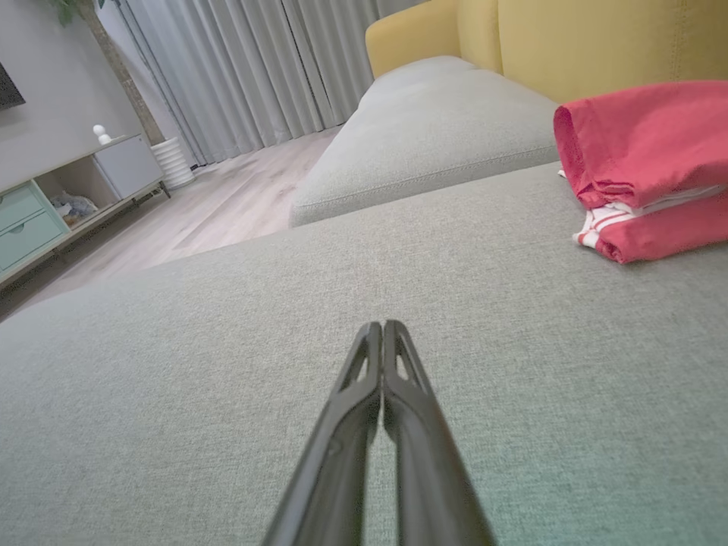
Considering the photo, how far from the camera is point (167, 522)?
16.5cm

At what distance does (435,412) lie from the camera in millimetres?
70

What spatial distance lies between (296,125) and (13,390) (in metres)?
3.663

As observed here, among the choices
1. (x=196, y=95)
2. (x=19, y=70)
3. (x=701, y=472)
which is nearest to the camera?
(x=701, y=472)

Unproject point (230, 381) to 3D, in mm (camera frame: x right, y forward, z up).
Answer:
(-81, 227, -66)

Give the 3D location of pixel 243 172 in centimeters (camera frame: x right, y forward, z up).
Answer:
(-91.9, 297.0, 76.6)

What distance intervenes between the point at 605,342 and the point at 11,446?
14.75 inches

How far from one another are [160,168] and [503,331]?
328.0 centimetres

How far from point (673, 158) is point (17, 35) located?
3468mm

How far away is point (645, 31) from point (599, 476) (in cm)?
59.0

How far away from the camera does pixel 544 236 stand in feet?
0.855

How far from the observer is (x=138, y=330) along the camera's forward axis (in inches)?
12.72

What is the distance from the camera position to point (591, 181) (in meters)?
0.269

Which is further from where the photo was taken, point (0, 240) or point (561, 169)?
point (0, 240)

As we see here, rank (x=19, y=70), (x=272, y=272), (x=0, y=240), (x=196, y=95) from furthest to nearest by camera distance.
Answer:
(x=196, y=95)
(x=19, y=70)
(x=0, y=240)
(x=272, y=272)

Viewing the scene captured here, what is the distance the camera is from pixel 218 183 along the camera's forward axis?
9.458ft

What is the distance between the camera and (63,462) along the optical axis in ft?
0.712

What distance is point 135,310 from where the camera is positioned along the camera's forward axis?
36.6 cm

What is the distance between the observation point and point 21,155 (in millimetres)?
2256

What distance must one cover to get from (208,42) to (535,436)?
4081 millimetres

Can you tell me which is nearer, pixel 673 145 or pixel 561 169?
pixel 673 145

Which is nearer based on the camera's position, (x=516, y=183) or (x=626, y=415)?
(x=626, y=415)

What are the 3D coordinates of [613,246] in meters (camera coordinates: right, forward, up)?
(0.149, 0.218, 0.016)
